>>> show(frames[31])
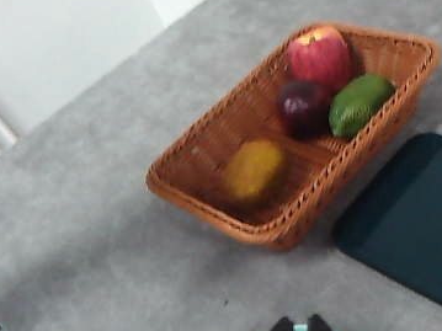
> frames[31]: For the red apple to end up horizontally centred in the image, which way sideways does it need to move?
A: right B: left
B: left
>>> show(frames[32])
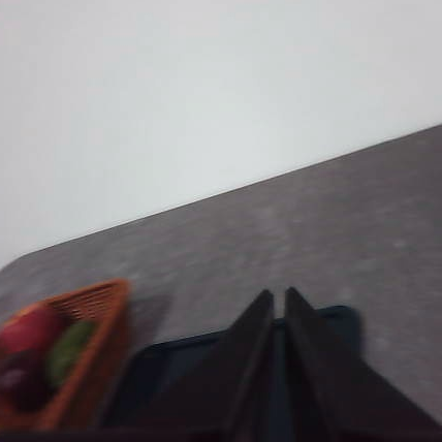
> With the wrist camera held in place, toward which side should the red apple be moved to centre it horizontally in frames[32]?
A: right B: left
A: right
